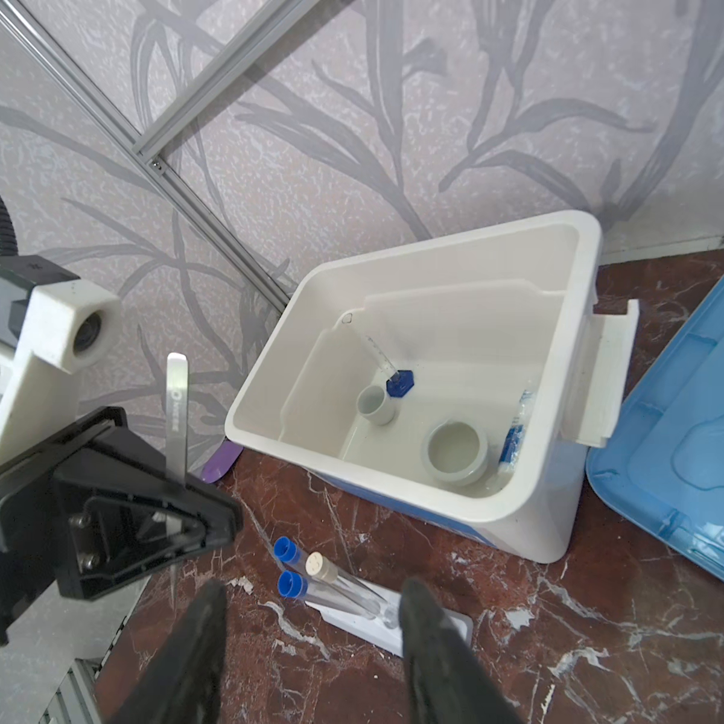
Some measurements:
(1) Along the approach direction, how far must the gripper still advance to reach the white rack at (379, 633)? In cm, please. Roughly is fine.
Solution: Approximately 16 cm.
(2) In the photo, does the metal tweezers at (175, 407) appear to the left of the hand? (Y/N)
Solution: Y.
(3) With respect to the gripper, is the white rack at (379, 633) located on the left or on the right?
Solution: From what I can see, right.
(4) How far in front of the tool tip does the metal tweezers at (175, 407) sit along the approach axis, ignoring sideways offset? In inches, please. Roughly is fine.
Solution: 4 in along the approach axis.
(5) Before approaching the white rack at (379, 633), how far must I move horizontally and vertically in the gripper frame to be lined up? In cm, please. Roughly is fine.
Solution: Shift 7 cm to the right and 27 cm down.
